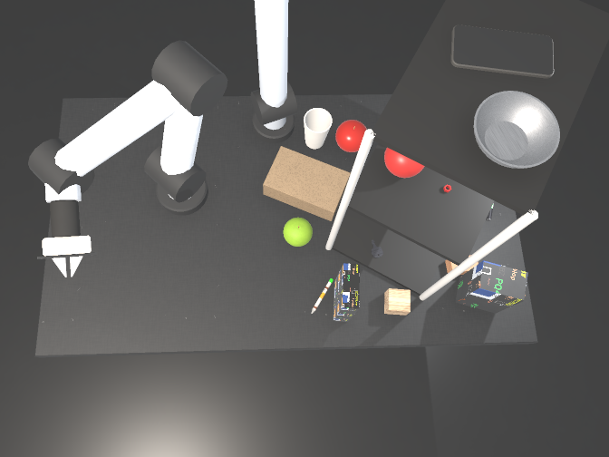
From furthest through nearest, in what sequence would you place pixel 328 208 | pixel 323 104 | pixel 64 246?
pixel 323 104 > pixel 328 208 > pixel 64 246

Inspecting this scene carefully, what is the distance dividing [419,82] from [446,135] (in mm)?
93

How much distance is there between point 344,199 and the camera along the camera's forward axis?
1.027 m

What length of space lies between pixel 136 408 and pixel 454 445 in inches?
41.97

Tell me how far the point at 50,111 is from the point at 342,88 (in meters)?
1.170

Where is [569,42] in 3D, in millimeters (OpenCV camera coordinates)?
(410, -289, 872)

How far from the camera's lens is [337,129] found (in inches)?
54.94

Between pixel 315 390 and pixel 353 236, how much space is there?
2.492ft

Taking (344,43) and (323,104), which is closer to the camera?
(323,104)

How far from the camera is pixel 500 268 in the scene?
1.191 meters

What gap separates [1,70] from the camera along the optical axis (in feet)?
7.208

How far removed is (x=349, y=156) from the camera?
4.683ft

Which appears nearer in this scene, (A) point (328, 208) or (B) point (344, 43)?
(A) point (328, 208)

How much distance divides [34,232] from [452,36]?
169.4cm

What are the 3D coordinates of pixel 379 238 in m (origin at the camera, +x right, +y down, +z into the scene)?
(0.181, 0.025, 1.348)

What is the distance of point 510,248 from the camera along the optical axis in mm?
1374

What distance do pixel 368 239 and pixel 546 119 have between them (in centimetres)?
61.3

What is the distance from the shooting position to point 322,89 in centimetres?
225.7

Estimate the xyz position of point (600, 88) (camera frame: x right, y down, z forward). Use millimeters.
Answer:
(1224, -580, 2336)

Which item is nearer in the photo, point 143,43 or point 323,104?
point 323,104

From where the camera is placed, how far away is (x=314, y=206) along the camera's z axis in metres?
1.318

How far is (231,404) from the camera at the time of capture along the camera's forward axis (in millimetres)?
1850

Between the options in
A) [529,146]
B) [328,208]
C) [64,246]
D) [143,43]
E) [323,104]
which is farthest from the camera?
[143,43]
